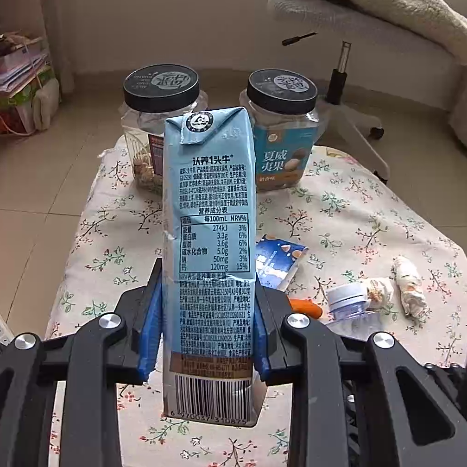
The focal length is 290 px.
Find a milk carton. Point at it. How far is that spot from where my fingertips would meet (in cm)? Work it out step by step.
Where the fingertips would meet: pixel (203, 272), depth ≈ 13.1 cm
Milk carton: pixel (208, 148), depth ≈ 10.2 cm
Ahead = object depth − fingertip depth = 10.2 − 13.1 = -2.9 cm
Right of the fingertips ≈ 0.2 cm
Down from the fingertips ≈ -5.2 cm
Distance = √(ahead² + right² + down²) = √((-2.9)² + 0.2² + (-5.2)²) = 6.0 cm
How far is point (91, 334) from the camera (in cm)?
7.1
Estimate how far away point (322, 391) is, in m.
0.050
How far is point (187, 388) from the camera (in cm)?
8.3
